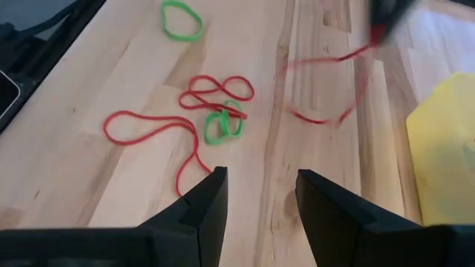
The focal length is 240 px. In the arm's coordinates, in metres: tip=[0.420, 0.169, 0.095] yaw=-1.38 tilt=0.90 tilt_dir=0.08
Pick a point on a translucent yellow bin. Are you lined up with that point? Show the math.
Translucent yellow bin: at (441, 121)
Where the gripper would land, going straight down: (237, 219)
Error right in the image ≈ 0.190 m
Error up in the image ≈ 0.088 m
Image right, in the arm's axes = (cos(yaw), sin(yaw)) = (cos(-1.38), sin(-1.38)) = (0.190, -0.982)
Image up, in the arm's axes = (-sin(yaw), cos(yaw)) = (0.982, 0.190)
Move = error right · image right + error up · image up = 0.190 · (0.190, -0.982) + 0.088 · (0.982, 0.190) = (0.123, -0.170) m
New position = tip + move = (0.420, 0.169) + (0.123, -0.170) = (0.543, -0.001) m
Distance to move = √(0.123² + (-0.170)²) = 0.210 m
Lined up (within 0.02 m)? 0.210 ≥ 0.02, so no
